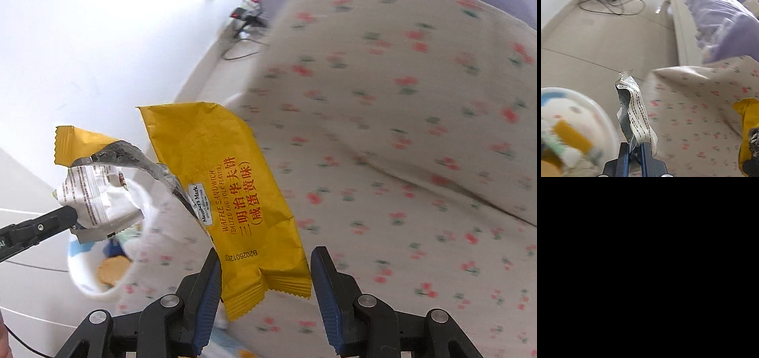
the depth at the cherry-print cover at <705, 113>?
(1) 342 millimetres
(2) 157 millimetres
(3) 72 millimetres
=> 1
Where along the depth axis is the spot at <661, 10>, counting from the camera?
(1) 1391 millimetres
(2) 673 millimetres
(3) 326 millimetres
(4) 2872 millimetres
=> 1
how far is it the cherry-print cover at <705, 113> to the spot at <628, 49>
(1) 339 millimetres
(2) 638 millimetres
=> 2
Checking: how far is the spot at <608, 1> from my camera right now?
(1) 1733 millimetres
(2) 1099 millimetres
=> 2
What's the range from the camera to the spot at <628, 49>?
(1) 869 millimetres
(2) 543 millimetres
=> 1
What distance is the spot at <563, 2> from the camera at?
(1) 701 millimetres
(2) 396 millimetres
(3) 2198 millimetres
(4) 1241 millimetres
=> 1
Tell me how far into the scene the spot at <689, 68> sits, measured from the camera.
(1) 339 millimetres
(2) 186 millimetres
=> 1
Estimate depth: the spot at <649, 31>.
(1) 512 millimetres
(2) 1073 millimetres
=> 2
